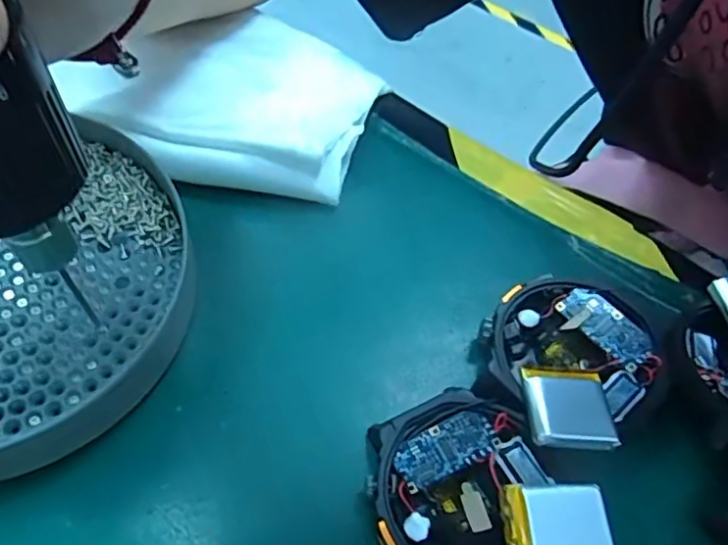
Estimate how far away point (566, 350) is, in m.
0.155
